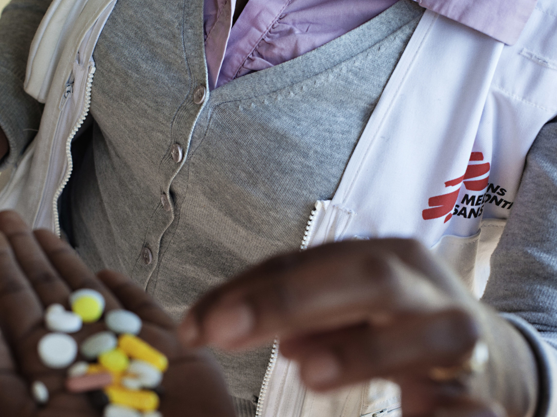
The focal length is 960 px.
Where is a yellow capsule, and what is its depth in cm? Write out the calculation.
Location: (133, 398)
Edge pixels: (104, 390), (158, 404)
Apparent span = sqrt((158 - 104)**2 + (404 - 390)**2) = 56 px
Real span ~ 2.1 cm
Depth = focal length * real span / apparent span = 960 * 2.1 / 56 = 36.0 cm
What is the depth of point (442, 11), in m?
0.460
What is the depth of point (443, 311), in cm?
28.9
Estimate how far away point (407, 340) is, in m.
0.288
